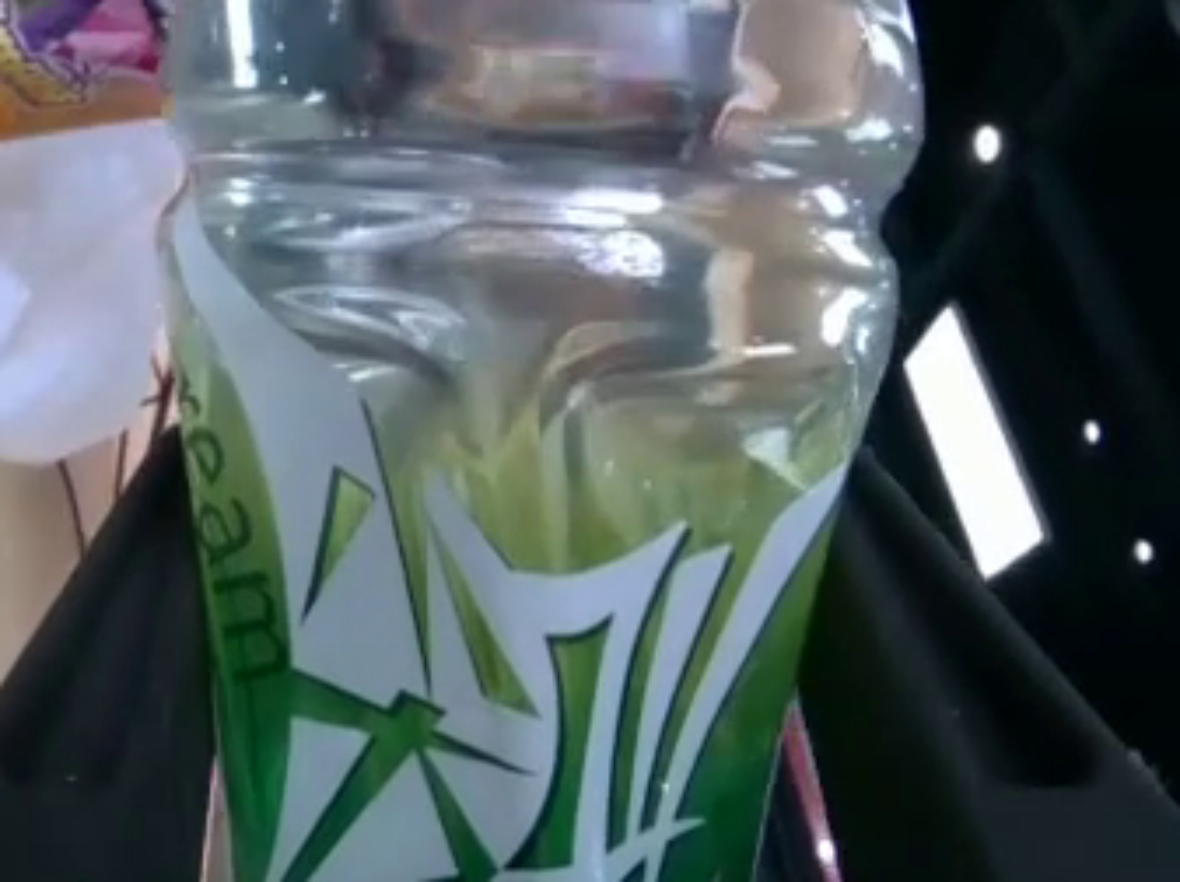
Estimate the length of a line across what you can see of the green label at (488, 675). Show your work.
True span ≈ 5.0 cm
Edges: (211, 617), (776, 737)
Span in the image = √((776 - 211)² + (737 - 617)²) = 578 px
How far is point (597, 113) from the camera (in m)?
0.084
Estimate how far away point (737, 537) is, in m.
0.090
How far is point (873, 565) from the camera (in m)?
0.100
